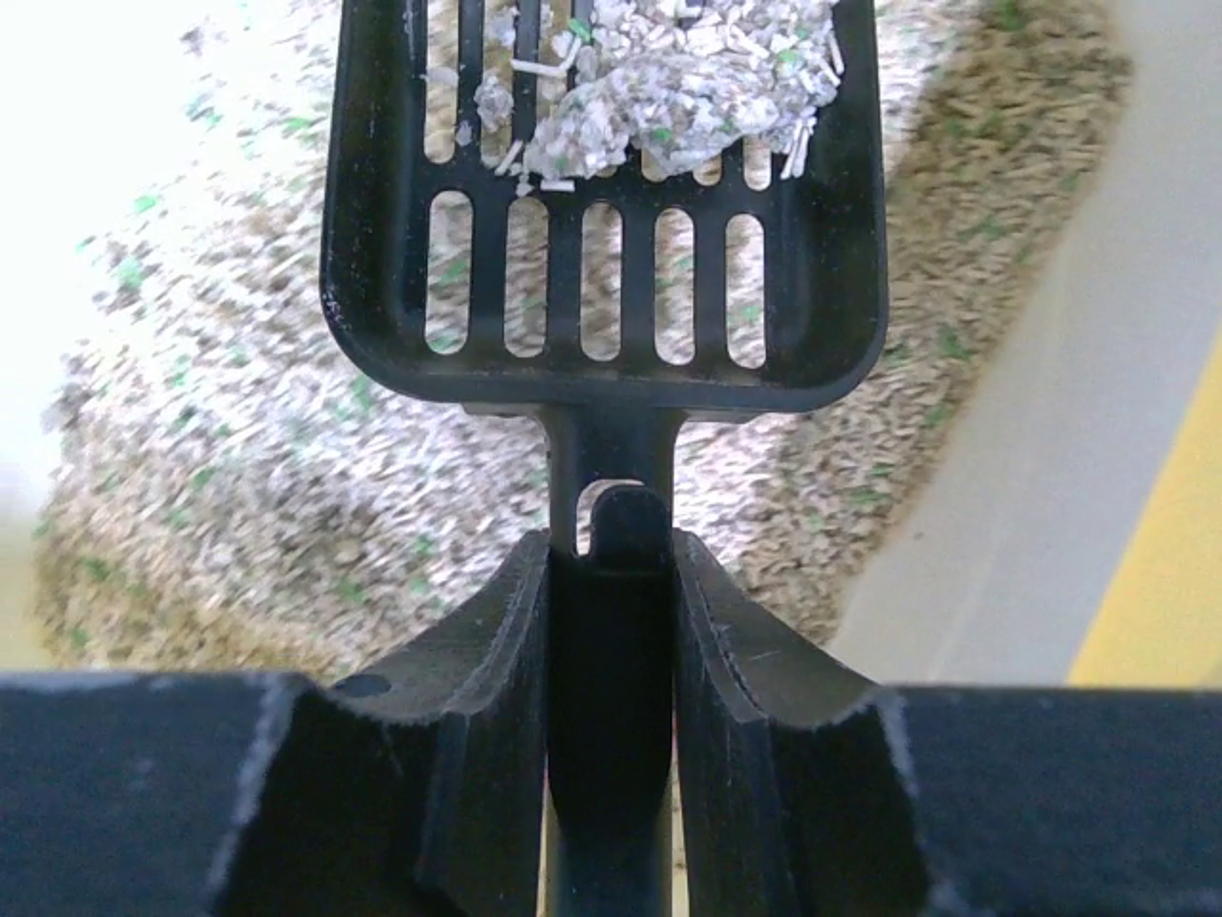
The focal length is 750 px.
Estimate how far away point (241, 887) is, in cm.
3.1
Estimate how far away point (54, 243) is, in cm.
19.3
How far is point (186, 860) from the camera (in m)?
0.030
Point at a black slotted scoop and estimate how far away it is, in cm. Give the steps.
Location: (613, 415)
Opposite edges: (321, 277), (884, 277)
Size in the image = 884 - 321 = 563 px
Physical size: about 10.1 cm
Distance = focal length * physical size / size in the image = 750 * 10.1 / 563 = 13.5 cm
